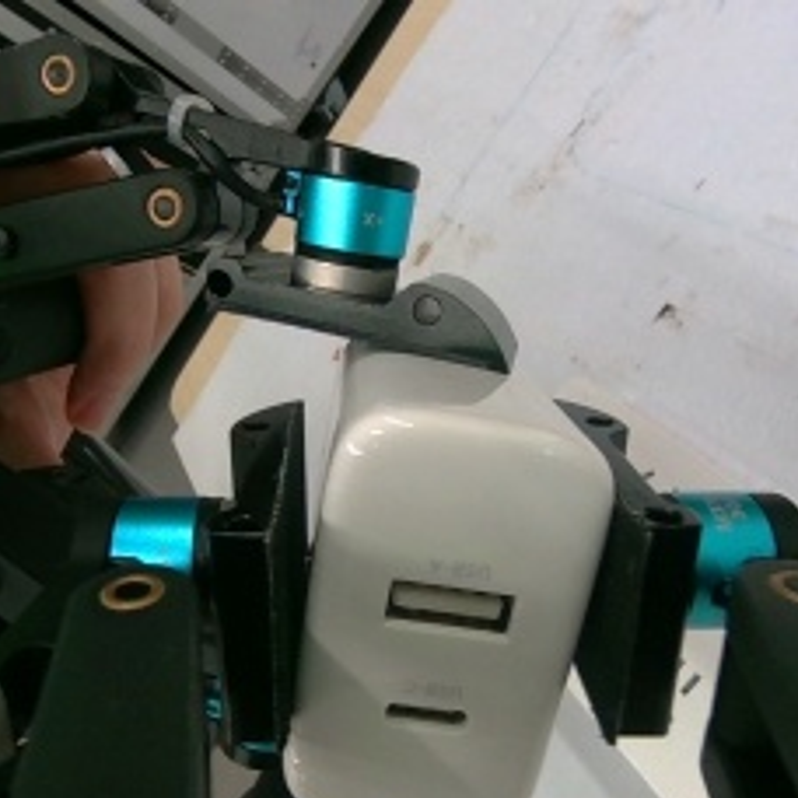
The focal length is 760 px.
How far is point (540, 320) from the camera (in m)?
0.35
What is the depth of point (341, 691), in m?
0.08
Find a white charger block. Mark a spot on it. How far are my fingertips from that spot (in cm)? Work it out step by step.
Where the fingertips would meet: at (402, 463), depth ≈ 11.2 cm
White charger block: at (470, 491), depth ≈ 7.7 cm
Forward = object depth - fingertip depth = 7.7 - 11.2 = -3.5 cm
Right of the fingertips ≈ 0.4 cm
Down from the fingertips ≈ 0.1 cm
Distance = √(forward² + right² + down²) = √((-3.5)² + 0.4² + 0.1²) = 3.5 cm
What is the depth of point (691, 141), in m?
0.33
